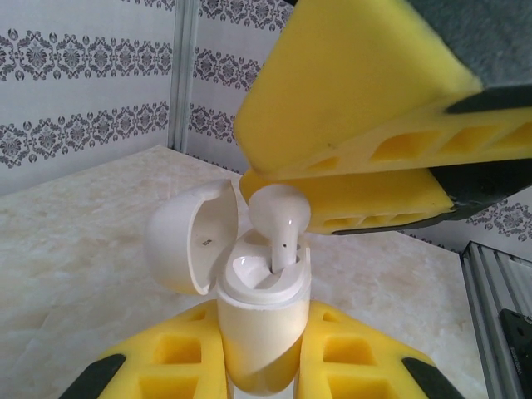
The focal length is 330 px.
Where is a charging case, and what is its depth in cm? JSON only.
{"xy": [263, 307], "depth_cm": 6.4}
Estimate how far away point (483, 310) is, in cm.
48.3
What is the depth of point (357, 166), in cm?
6.3
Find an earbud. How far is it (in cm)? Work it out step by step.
Pixel: (279, 216)
Endpoints: (268, 185), (297, 253)
Size in pixels = sqrt((297 - 268)^2 + (253 - 185)^2) = 74 px
Actual size ≈ 1.8 cm
Depth = focal length * actual size / size in pixels = 330 * 1.8 / 74 = 8.0 cm
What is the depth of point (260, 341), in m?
0.066
